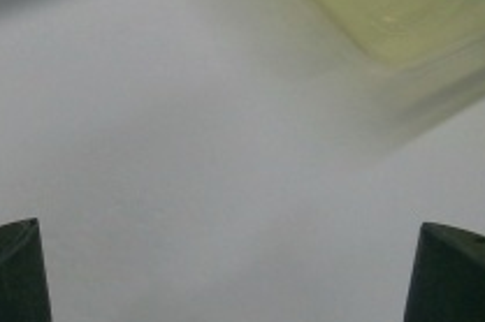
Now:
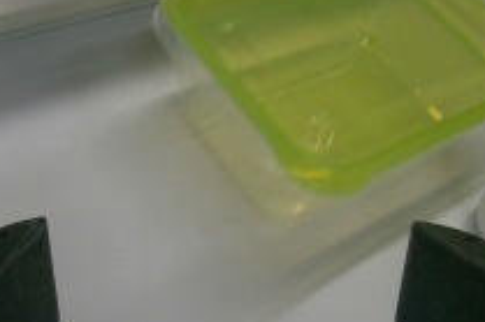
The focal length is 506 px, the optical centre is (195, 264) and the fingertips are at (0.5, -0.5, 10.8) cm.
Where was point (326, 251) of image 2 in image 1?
[441, 90]
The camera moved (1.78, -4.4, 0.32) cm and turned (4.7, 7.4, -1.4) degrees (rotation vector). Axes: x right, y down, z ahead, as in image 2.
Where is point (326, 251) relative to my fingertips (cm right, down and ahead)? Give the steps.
In image 1: (441, 90)
Lens distortion: small
With the camera's turn undone = (441, 90) rotated by (-4.7, -7.4, 1.4) degrees = (363, 148)
Parallax in y = 148 - 251 = -103 px
Pixels from centre = 148 - 264 = -116 px
Depth = (focal length * move down - pixels from centre * move ahead) / parallax = (506 * (-4.4) - (-116) * 0.32) / (-103) = (-2226.4 - (-37.12)) / (-103) = -2189.28 / (-103) = 21.3 cm
Right of the camera = (x - centre x) * depth / focal length = (326 - 195) * 21.3 / 506 = 5.5 cm
Down from the camera = (y - centre y) * depth / focal length = (251 - 264) * 21.3 / 506 = -0.5 cm
From the fingertips = (right, down, depth) - fingertips = (5.5, -0.5, 21.3) - (0.5, -0.5, 10.8) = (5.0, 0.0, 10.5) cm
Is that point where the fingertips would close? no
